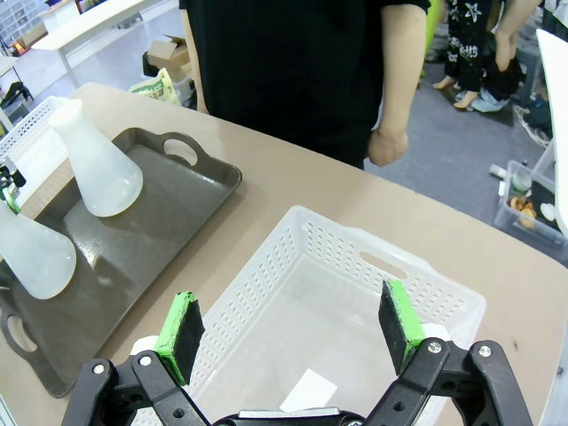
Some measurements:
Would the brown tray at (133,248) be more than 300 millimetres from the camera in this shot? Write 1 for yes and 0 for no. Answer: 1
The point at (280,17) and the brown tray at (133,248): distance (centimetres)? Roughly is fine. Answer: Roughly 39 centimetres in a straight line.
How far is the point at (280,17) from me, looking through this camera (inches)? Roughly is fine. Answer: 16 inches, roughly.
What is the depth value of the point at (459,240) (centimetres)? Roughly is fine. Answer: Close to 37 centimetres.
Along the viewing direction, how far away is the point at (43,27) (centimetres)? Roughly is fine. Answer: I'd estimate 333 centimetres.
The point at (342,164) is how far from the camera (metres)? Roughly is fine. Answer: Approximately 0.46 metres.
